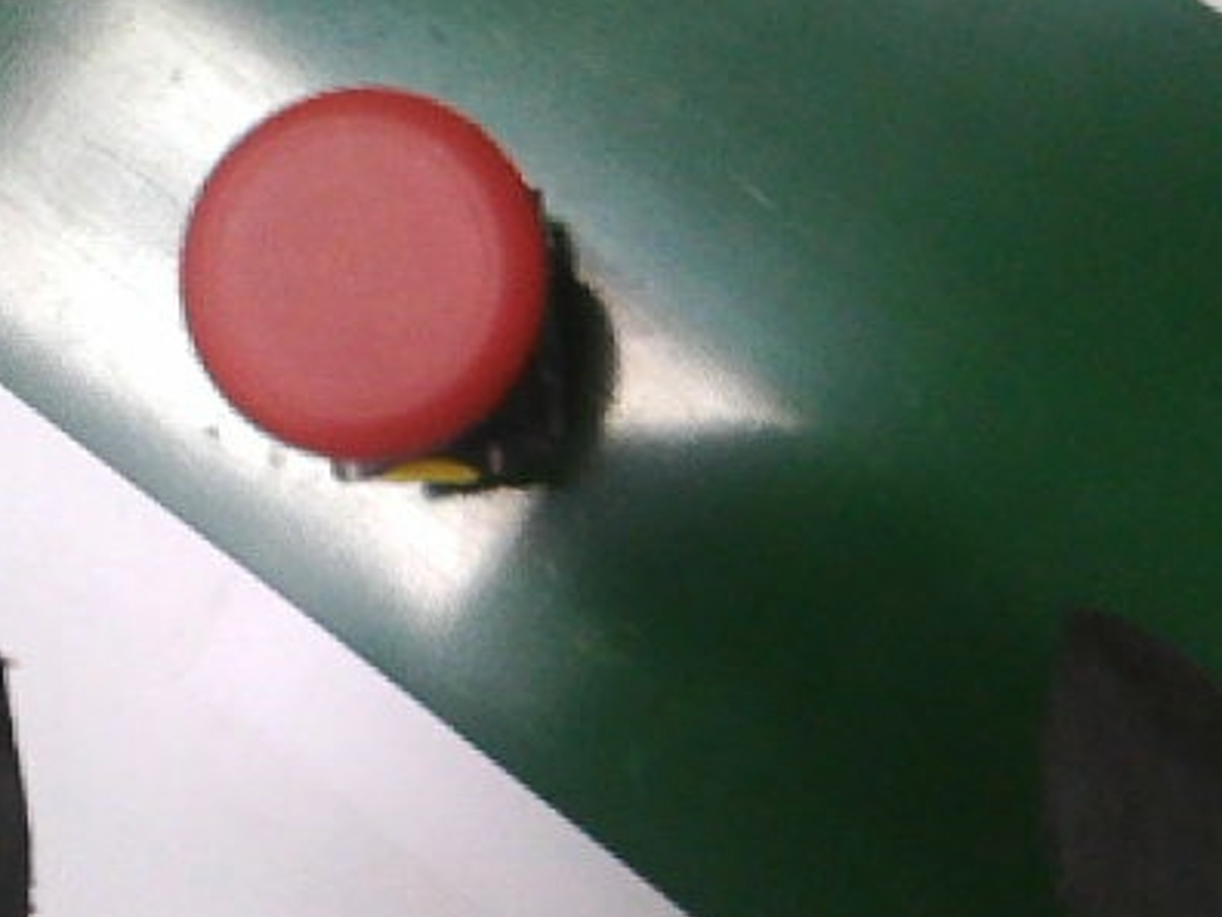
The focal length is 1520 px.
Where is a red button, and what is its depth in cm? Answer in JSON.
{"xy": [362, 260], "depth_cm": 14.9}
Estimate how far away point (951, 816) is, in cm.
21.1
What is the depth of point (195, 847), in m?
0.295
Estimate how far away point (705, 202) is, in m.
0.223
